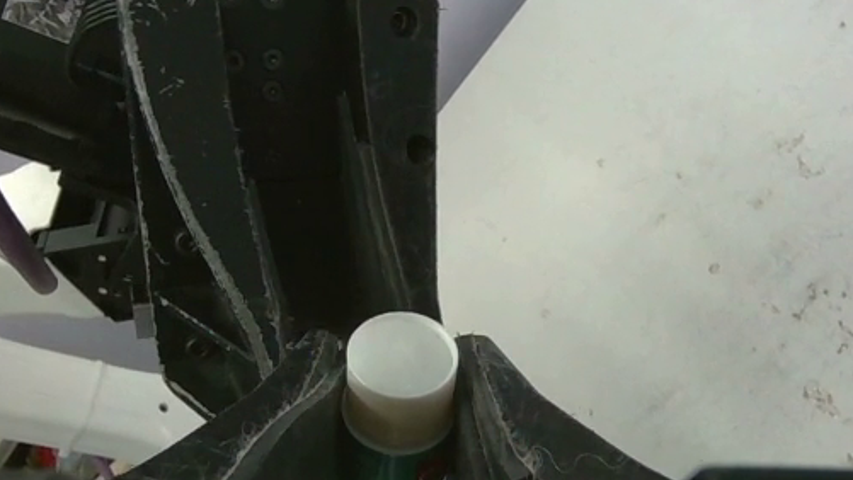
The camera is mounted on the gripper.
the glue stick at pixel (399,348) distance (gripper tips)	0.033 m
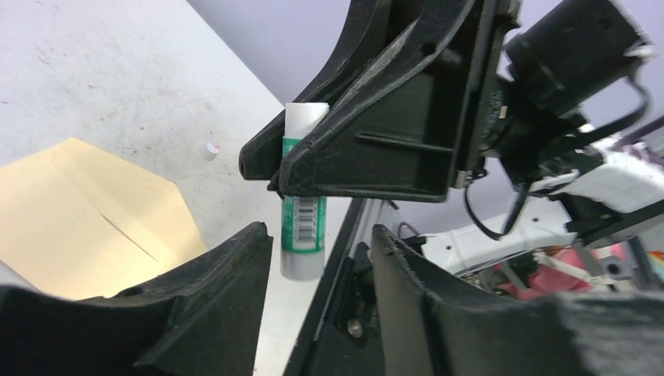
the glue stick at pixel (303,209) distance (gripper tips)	0.016 m
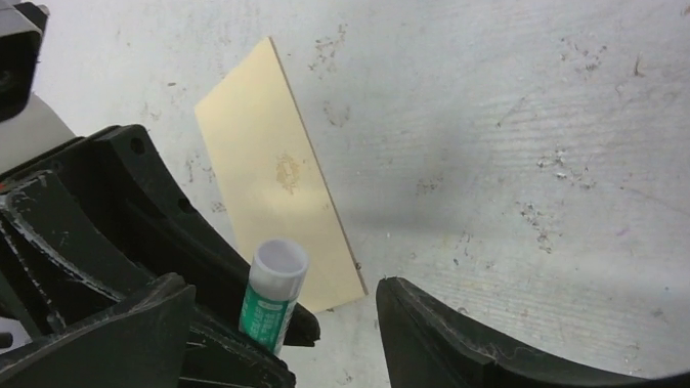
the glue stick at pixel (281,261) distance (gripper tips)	0.008 m
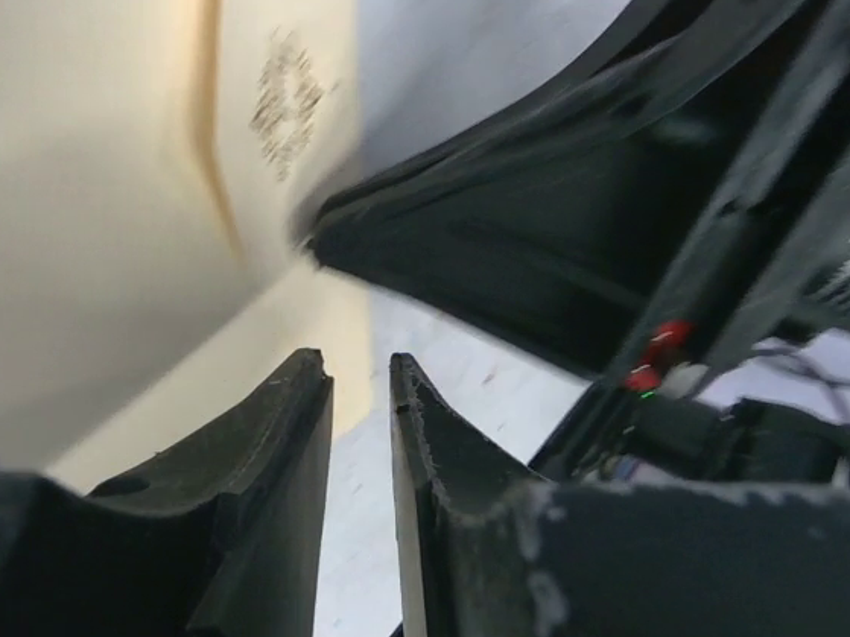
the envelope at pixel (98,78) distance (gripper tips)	0.079 m
